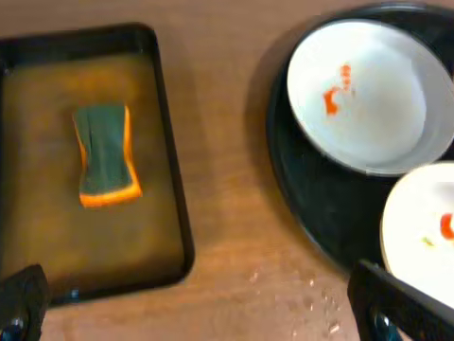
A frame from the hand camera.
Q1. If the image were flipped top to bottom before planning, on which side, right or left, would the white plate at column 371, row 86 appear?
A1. Right

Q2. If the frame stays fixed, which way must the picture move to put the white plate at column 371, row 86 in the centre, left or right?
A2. Left

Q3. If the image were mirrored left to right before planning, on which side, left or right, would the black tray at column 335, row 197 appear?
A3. Left

